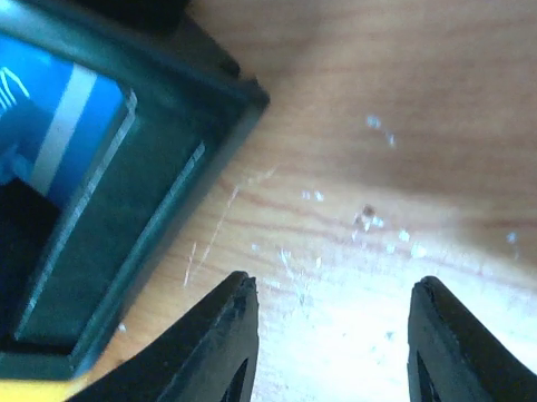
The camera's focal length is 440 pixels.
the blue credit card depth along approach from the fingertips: 6.7 centimeters
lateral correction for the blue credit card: left
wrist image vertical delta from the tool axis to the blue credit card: up 1.3 centimeters
